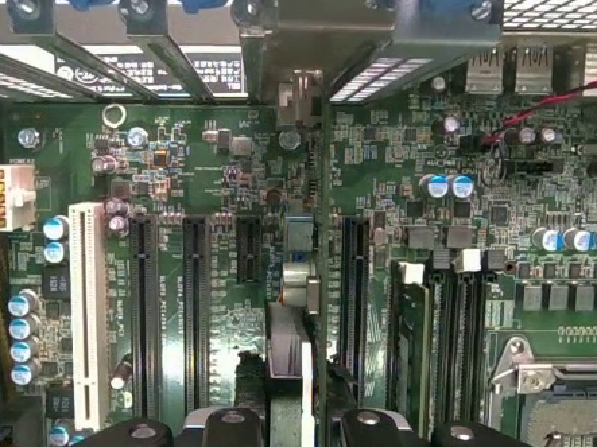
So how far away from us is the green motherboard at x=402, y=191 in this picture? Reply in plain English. Approximately 20.8 centimeters.
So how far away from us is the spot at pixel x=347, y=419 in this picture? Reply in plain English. Approximately 10.9 centimeters.
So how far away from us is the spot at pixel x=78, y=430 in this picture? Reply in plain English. Approximately 19.8 centimeters.
